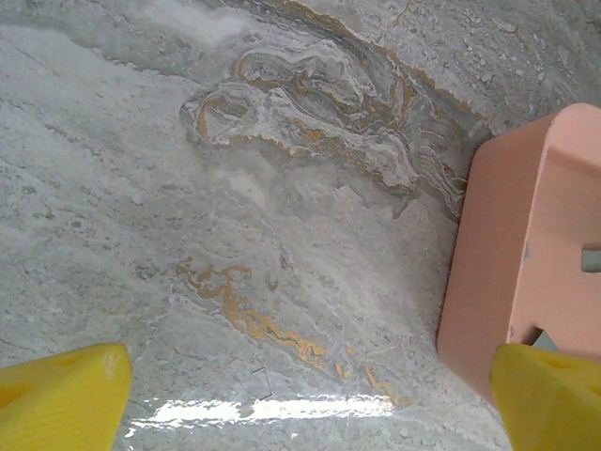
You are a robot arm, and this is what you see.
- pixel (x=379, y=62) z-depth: 16cm
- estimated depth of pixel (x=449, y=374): 18cm
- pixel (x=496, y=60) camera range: 18cm
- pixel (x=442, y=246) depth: 18cm
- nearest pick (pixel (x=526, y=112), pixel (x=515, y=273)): Pixel (x=515, y=273)
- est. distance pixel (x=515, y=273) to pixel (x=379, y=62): 10cm
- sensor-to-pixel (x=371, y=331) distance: 17cm
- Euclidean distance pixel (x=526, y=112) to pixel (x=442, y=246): 9cm
